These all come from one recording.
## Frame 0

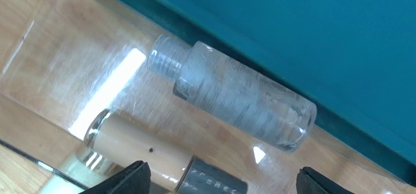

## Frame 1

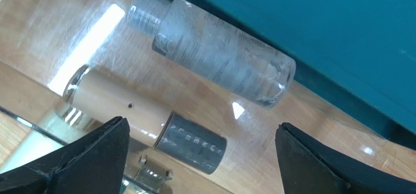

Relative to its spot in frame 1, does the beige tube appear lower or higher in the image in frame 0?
lower

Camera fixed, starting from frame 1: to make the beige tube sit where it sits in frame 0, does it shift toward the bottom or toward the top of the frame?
toward the bottom

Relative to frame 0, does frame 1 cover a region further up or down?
down

